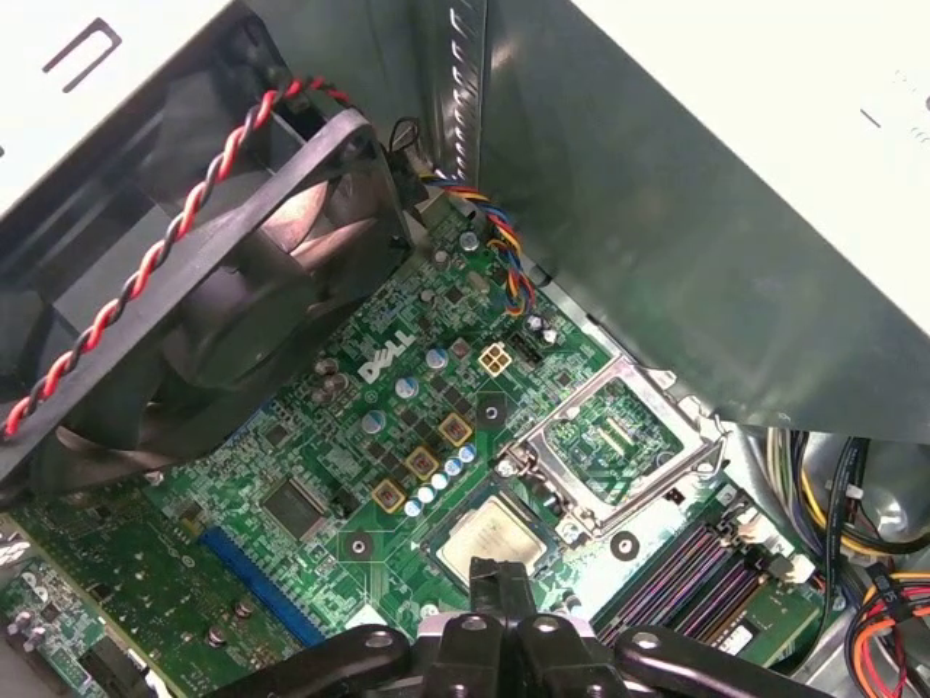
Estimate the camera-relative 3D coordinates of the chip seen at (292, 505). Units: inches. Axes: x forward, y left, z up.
(9.0, 2.7, -2.4)
